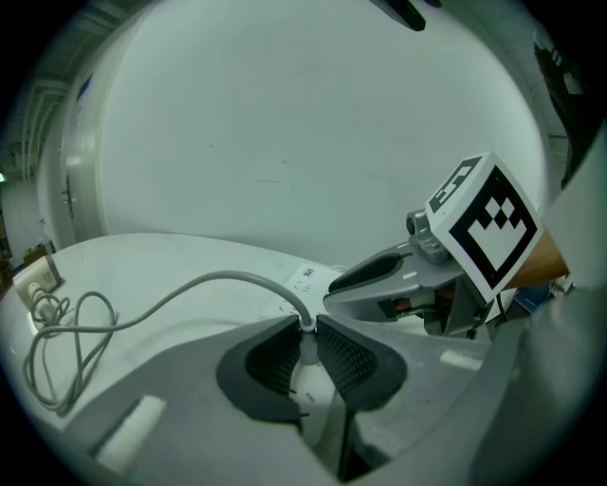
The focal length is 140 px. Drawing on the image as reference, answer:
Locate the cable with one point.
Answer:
(229, 275)

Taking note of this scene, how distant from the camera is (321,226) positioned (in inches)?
14.53

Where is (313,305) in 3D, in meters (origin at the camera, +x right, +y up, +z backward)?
(0.010, -0.077, -0.173)

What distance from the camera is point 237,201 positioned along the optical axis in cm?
33.7

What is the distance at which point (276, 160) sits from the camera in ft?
1.005

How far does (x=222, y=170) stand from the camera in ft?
1.003

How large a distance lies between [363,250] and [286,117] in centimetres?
39.9

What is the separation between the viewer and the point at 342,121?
27.4 centimetres

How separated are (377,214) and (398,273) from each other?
29.9cm

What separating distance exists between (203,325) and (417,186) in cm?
55.1

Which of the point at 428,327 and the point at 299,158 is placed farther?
the point at 299,158

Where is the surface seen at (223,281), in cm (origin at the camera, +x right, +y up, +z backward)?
(-13.8, -6.3, -21.8)

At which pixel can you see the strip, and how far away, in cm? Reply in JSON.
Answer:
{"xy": [309, 276], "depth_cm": 22.3}

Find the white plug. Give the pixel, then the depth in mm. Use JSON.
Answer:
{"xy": [305, 333], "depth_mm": 100}

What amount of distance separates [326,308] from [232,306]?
0.422 feet

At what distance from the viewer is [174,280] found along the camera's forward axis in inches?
7.55

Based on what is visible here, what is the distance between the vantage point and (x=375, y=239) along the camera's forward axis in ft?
1.272

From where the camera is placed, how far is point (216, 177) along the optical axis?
311mm

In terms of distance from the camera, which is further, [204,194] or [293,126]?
[204,194]

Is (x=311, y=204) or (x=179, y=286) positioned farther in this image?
(x=311, y=204)
